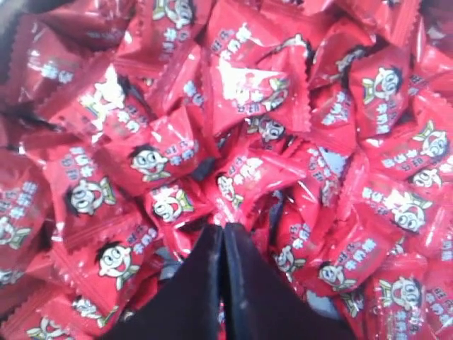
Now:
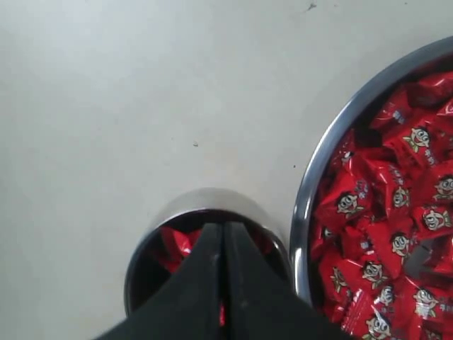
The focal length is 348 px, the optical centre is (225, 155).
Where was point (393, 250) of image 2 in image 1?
[102, 270]
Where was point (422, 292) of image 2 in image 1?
hidden
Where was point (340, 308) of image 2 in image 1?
out of view
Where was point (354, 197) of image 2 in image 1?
[2, 221]
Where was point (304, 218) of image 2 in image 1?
out of view
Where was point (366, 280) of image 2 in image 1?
[85, 321]
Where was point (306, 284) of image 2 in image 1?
out of view
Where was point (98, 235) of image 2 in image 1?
out of view
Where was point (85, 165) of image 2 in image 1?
out of view
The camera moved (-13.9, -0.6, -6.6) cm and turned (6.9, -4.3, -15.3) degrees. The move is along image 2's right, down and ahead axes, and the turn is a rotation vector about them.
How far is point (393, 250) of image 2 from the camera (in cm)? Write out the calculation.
In image 1: (102, 270)
Lens distortion: small
Without the rotation = (102, 270) rotated by (-6.9, 4.3, 15.3) degrees = (94, 280)
Parallax in x = 94 - 393 = -299 px
Pixels from centre = 94 - 225 = -131 px
Depth = (focal length * move right - pixels from centre * move ahead) / parallax = (348 * (-13.9) - (-131) * (-6.6)) / (-299) = (-4837.2 - 864.6) / (-299) = -5701.8 / (-299) = 19.1 cm
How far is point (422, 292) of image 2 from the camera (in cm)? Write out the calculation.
In image 1: hidden, so can't triangulate
Depth by eye: about 20.5 cm
